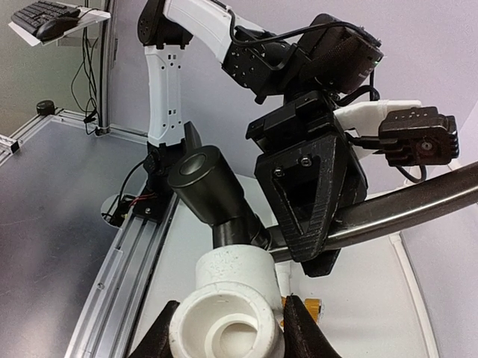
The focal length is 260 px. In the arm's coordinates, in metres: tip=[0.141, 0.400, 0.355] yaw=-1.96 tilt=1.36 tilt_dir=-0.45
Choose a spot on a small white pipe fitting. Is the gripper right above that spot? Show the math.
Small white pipe fitting: at (226, 320)
Where the gripper would land: (239, 308)
Offset right in the picture ≈ -0.008 m
Offset up in the picture ≈ -0.010 m
Picture right, in the arm's axes = (cos(yaw), sin(yaw)) = (cos(-1.96), sin(-1.96)) = (-0.379, -0.925)
Picture up, in the arm's axes = (-sin(yaw), cos(yaw)) = (0.925, -0.379)
Move = offset right × picture right + offset up × picture up = -0.008 × (-0.379, -0.925) + (-0.010) × (0.925, -0.379) = (-0.006, 0.011) m
New position = tip + move = (0.141, 0.400) + (-0.006, 0.011) = (0.135, 0.411) m
Length of the move = √((-0.006)² + 0.011²) = 0.013 m
Lined up (within 0.02 m)? 0.013 < 0.02, so yes
